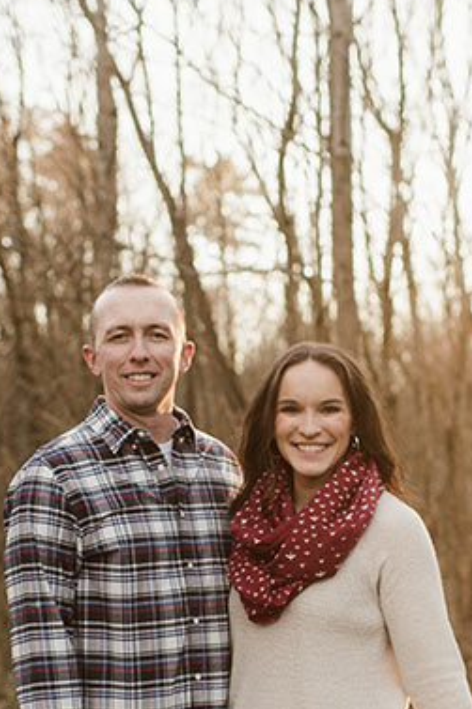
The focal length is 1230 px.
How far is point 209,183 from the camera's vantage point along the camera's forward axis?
30.4ft

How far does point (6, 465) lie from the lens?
31.6 ft

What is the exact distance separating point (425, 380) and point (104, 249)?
144 inches

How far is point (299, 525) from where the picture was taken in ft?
8.76

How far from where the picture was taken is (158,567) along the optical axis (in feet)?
9.18

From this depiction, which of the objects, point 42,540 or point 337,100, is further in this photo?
point 337,100

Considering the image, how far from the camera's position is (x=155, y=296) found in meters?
2.93

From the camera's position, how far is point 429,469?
889 cm

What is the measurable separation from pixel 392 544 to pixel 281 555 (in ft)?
0.81

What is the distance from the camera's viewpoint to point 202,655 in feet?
9.20

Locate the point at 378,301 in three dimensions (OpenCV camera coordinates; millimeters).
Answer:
(1159, -412, 10089)

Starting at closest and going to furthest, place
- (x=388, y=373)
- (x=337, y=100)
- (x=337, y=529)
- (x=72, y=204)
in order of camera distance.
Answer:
(x=337, y=529), (x=337, y=100), (x=388, y=373), (x=72, y=204)

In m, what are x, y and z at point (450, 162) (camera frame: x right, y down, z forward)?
(2.09, -1.83, 12.31)

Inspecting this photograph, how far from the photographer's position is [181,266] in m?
7.42

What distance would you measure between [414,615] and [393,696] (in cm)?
21

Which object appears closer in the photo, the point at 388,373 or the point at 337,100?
the point at 337,100

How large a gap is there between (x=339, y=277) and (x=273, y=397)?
3929 millimetres

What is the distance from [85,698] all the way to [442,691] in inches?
32.2

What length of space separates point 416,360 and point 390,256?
178 centimetres

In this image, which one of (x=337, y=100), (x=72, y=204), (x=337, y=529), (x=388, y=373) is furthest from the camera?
(x=72, y=204)

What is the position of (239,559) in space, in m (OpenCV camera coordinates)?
(0.01, 0.47, 2.78)

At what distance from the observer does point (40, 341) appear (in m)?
8.90

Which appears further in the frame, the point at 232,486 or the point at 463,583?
the point at 463,583
